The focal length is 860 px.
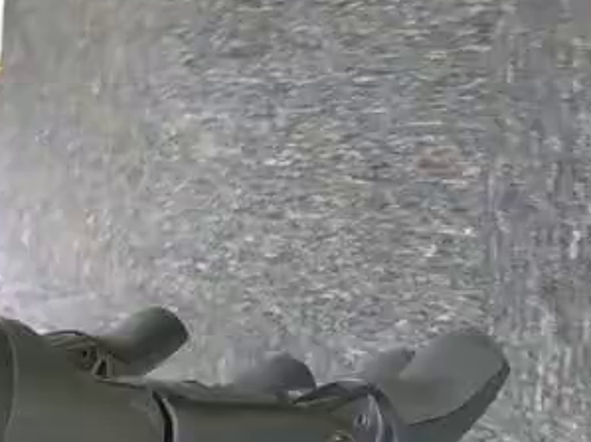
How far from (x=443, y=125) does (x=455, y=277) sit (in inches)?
4.97

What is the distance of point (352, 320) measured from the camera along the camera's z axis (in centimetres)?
78.9

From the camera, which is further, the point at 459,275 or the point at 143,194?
the point at 143,194

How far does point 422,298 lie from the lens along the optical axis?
2.413ft

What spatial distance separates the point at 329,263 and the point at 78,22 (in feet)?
1.720

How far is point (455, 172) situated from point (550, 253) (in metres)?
0.104

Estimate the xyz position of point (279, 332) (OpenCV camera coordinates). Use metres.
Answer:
(-0.016, 0.109, 0.853)

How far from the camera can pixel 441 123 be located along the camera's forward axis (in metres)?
0.715

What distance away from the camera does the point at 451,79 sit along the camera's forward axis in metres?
0.707

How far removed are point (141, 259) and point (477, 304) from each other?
0.452 m

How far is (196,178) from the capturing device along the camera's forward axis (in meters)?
0.936

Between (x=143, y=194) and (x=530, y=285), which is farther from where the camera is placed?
(x=143, y=194)

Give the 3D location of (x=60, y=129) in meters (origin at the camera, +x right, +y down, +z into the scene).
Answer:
(-0.315, -0.123, 1.131)

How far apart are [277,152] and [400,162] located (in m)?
0.150

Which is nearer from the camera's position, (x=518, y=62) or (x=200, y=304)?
(x=518, y=62)

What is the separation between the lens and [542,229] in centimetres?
65.7

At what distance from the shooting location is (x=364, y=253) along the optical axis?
2.549ft

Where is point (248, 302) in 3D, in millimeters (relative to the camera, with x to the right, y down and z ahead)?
(-49, 83, 882)

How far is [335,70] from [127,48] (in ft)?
1.112

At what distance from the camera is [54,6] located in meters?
1.138

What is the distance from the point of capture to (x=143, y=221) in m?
1.008
